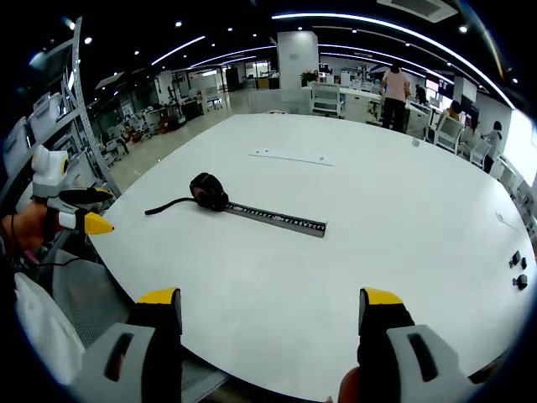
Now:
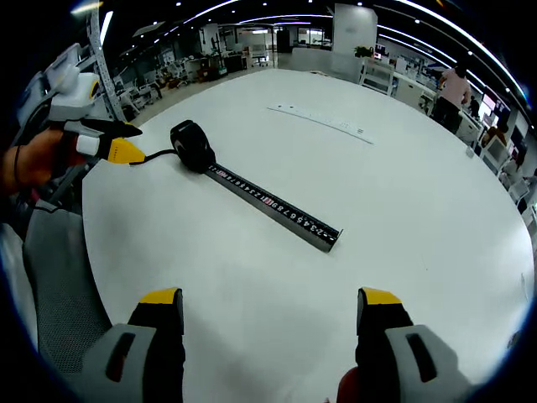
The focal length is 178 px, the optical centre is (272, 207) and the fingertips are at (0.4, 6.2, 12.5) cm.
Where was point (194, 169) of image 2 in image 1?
[216, 209]
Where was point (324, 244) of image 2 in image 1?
[319, 233]
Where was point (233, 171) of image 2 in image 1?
[246, 205]
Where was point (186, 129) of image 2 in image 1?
[206, 180]
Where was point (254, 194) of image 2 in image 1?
[267, 216]
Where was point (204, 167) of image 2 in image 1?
[222, 206]
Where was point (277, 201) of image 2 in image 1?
[283, 217]
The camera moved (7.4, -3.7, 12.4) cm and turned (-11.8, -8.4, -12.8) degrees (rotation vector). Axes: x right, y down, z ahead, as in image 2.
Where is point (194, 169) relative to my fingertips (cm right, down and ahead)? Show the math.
In image 1: (216, 209)
Lens distortion: too large to triangulate
Depth ≈ 29.1 cm
Right of the camera ≈ -13.9 cm
Down from the camera ≈ -6.9 cm
Offset = (right, down, depth) - fingertips = (-13.9, -6.9, 29.1) - (0.4, 6.2, 12.5) = (-14.3, -13.1, 16.6) cm
If I closed now, would that point be between the fingertips? no
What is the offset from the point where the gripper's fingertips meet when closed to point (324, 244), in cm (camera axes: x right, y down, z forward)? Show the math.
In image 1: (319, 233)
Lens distortion: small
Without the rotation = (319, 233) rotated by (11.8, 8.4, 12.8) degrees = (344, 210)
Disparity in y = 210 - 244 = -34 px
Pixels from centre = 210 - 207 = 3 px
Depth = (focal length × move down - pixels from centre × move ahead) / disparity = (178 × (-3.7) - 3 × 12.4) / (-34) = (-658.6 - 37.2) / (-34) = -695.8 / (-34) = 20.5 cm
Right of the camera ≈ 6.3 cm
Down from the camera ≈ 4.5 cm
Offset = (right, down, depth) - fingertips = (6.3, 4.5, 20.5) - (0.4, 6.2, 12.5) = (5.9, -1.7, 8.0) cm
If I closed now, would that point be between the fingertips? no
